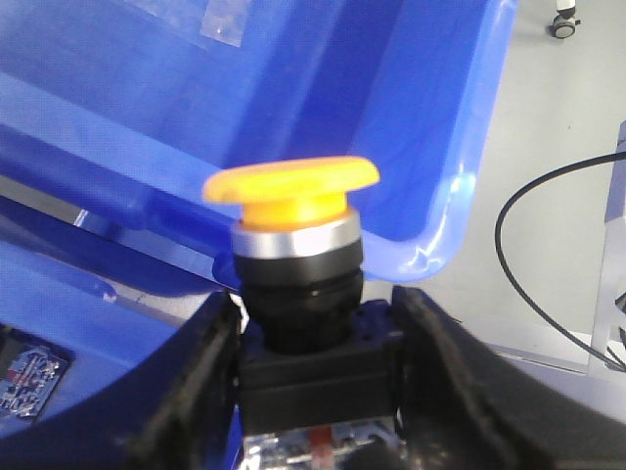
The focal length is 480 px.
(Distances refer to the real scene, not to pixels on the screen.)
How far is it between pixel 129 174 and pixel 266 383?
0.277 feet

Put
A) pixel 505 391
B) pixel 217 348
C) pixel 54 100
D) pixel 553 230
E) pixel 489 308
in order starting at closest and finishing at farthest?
pixel 505 391, pixel 217 348, pixel 54 100, pixel 489 308, pixel 553 230

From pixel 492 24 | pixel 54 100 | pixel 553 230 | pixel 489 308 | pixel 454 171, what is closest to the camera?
pixel 54 100

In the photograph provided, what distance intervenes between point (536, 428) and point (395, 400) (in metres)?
0.046

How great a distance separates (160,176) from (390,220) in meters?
0.107

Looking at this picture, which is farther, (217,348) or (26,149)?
(26,149)

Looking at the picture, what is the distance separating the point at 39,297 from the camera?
0.660ft

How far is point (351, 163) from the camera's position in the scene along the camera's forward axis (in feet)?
0.335

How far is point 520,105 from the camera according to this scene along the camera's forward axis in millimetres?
1435

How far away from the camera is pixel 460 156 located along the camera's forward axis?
0.634 feet

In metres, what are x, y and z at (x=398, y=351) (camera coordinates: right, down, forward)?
(0.019, 0.030, 0.107)

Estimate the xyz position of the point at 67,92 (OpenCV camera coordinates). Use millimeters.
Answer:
(-158, -77, 310)

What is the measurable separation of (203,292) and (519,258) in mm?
1175

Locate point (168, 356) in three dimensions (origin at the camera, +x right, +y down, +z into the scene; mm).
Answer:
(-26, 26, 87)

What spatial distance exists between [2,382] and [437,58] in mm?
274

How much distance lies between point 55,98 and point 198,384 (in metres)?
0.113

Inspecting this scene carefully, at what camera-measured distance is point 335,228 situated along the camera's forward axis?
4.03 inches

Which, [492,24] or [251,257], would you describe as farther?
[492,24]

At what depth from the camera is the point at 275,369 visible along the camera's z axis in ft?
0.337

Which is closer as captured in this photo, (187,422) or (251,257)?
(187,422)

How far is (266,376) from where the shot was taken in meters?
0.103

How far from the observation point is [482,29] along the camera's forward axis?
216 millimetres

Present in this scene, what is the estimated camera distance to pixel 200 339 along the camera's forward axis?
0.093m
